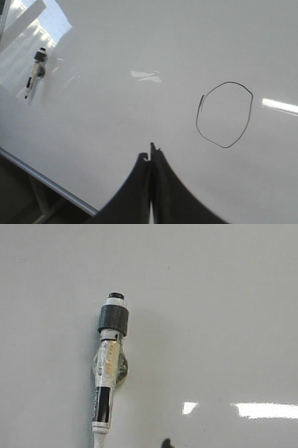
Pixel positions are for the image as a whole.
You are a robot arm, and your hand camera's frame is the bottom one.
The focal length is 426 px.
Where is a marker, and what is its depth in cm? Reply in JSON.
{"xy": [108, 376], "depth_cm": 34.5}
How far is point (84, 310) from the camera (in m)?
0.38
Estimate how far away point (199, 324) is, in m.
0.38
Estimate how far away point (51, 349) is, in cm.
37.2
